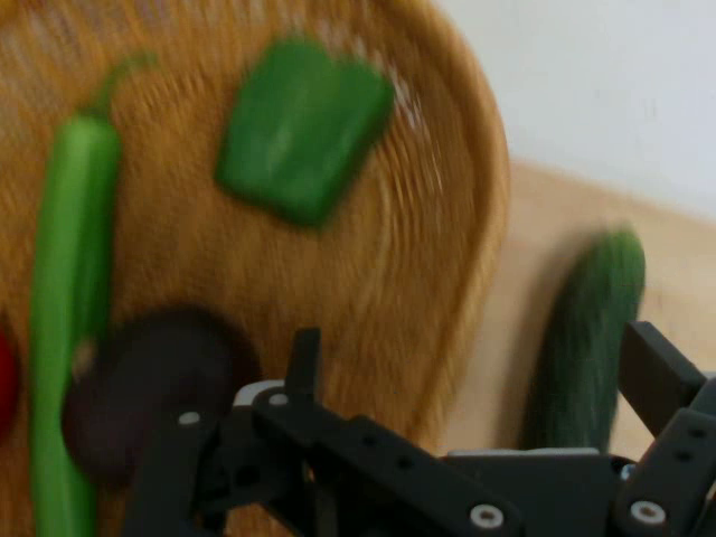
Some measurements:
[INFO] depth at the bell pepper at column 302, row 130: 28.8 centimeters
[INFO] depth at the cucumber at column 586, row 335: 30.4 centimeters
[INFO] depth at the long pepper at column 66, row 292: 30.7 centimeters
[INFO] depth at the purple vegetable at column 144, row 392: 25.2 centimeters
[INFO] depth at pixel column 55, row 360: 30.1 centimeters
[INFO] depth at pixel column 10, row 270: 33.1 centimeters
